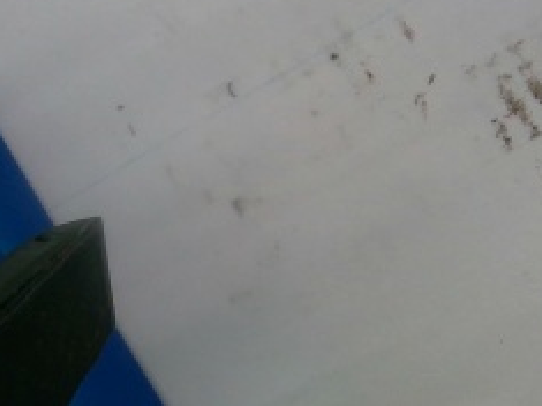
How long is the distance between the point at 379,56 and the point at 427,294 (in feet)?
0.347

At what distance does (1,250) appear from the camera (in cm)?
19.1

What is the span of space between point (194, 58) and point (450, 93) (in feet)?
0.365

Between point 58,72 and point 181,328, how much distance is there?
0.129m

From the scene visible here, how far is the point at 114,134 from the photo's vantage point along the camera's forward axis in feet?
0.747

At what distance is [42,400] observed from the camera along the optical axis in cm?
7.5

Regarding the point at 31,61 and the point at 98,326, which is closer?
the point at 98,326

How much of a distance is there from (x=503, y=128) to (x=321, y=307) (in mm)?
111

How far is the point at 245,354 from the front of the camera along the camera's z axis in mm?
233

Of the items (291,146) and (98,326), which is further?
(291,146)

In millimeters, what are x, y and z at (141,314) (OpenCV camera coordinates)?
(-60, 52, 236)

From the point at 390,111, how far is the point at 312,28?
0.049 meters

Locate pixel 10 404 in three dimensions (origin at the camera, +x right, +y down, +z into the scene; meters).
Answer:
(-0.035, 0.027, 0.067)

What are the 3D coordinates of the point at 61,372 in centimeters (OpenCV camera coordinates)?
(-3.4, 2.8, 8.2)

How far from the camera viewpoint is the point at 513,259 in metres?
0.215

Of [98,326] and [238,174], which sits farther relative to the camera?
[238,174]

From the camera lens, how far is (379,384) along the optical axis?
228 millimetres

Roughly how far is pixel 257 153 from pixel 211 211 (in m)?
0.033

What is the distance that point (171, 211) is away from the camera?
0.750 ft

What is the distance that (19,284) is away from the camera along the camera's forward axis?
7.4 centimetres

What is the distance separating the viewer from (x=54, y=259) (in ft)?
0.270
